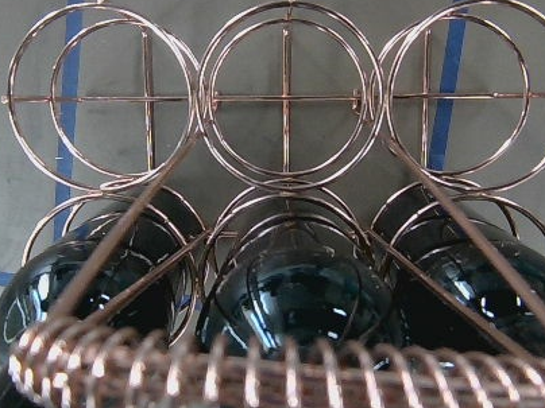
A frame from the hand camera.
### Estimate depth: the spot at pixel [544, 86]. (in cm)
38.9

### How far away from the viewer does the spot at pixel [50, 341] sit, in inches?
3.7

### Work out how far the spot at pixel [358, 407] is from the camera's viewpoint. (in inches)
3.5

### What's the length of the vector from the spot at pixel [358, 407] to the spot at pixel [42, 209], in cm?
36.4

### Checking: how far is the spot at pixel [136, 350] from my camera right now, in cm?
9.3

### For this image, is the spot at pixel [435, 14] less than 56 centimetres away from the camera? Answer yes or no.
Yes.

